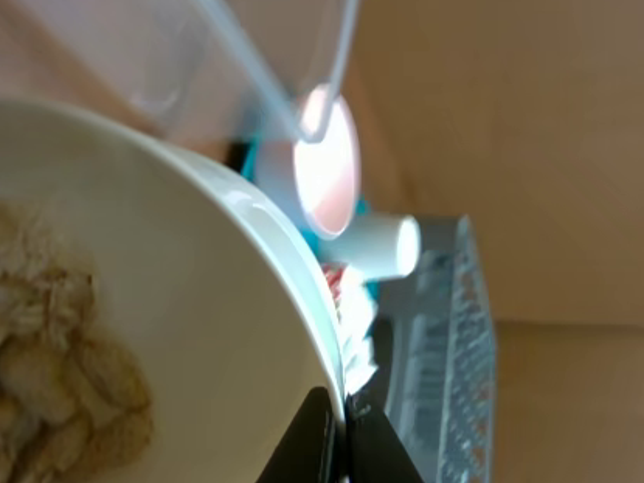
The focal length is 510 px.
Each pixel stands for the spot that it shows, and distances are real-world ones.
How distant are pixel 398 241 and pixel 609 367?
0.888m

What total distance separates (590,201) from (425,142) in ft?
0.921

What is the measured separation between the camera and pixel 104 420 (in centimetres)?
13.2

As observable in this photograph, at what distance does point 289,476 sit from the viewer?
0.062m

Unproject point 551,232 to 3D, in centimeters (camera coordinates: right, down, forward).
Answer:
(39.7, -1.6, 85.5)

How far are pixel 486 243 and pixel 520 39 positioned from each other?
45.8 centimetres

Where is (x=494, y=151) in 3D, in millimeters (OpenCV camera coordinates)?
(246, -129, 708)

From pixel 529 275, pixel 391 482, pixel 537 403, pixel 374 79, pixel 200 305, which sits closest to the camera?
pixel 391 482

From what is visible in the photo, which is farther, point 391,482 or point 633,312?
point 633,312

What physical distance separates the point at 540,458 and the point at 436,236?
2.212ft

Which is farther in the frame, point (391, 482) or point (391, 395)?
point (391, 395)

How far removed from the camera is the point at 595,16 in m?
0.498

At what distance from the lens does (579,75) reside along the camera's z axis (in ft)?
1.852

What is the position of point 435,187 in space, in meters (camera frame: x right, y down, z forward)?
(0.184, -0.088, 0.811)

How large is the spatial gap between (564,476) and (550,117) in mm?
791

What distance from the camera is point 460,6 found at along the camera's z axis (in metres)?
0.523

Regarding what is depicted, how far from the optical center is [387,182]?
707 millimetres

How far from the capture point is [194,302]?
12.5 cm

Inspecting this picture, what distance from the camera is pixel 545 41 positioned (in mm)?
536

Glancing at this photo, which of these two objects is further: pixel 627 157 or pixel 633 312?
pixel 633 312

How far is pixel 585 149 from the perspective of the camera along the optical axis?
66.7cm

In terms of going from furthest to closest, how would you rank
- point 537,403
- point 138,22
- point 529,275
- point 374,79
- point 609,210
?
point 537,403 > point 529,275 > point 609,210 > point 374,79 > point 138,22

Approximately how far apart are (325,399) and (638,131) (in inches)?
27.05
